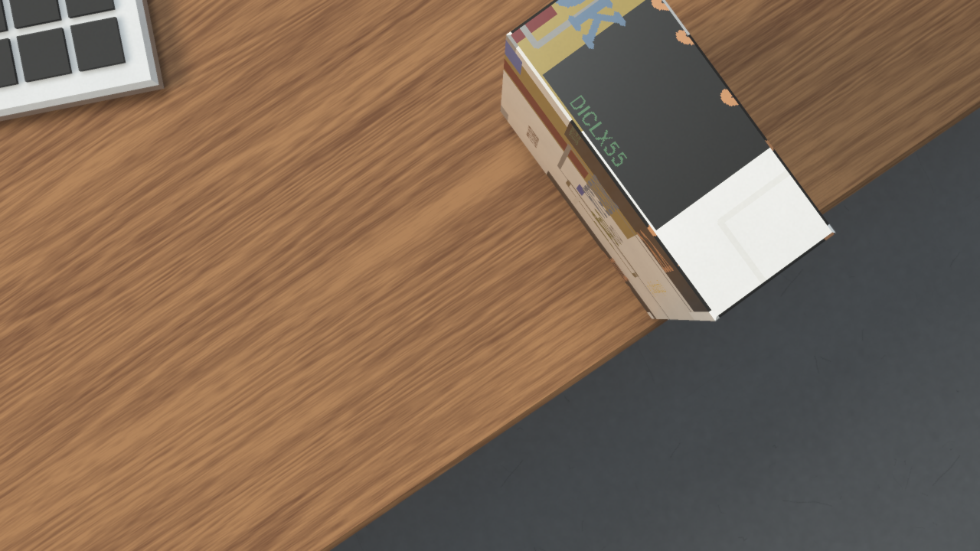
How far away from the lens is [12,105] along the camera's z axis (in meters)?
0.605

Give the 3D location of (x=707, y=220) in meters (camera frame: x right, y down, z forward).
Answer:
(0.056, -0.014, 0.446)

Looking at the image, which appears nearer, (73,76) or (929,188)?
(73,76)

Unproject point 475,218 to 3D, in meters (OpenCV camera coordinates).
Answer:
(-0.005, -0.020, 0.618)

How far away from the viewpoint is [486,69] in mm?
619

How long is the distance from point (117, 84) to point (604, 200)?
0.655ft

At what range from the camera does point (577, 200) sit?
57.5cm

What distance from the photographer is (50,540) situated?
61.5 centimetres

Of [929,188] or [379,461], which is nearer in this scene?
[379,461]

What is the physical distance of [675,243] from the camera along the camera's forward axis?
0.446 metres

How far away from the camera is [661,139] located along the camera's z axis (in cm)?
44.6

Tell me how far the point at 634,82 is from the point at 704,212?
38 millimetres

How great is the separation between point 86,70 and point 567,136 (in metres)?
0.211

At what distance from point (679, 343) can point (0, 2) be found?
2.972ft

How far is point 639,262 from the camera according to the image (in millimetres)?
523

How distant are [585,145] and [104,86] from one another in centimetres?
22.4

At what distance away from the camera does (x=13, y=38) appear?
0.605 m

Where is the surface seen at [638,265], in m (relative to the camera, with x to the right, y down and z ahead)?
(0.046, -0.003, 0.533)

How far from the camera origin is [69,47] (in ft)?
1.985

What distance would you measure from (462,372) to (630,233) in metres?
0.142

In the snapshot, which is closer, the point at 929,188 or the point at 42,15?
the point at 42,15
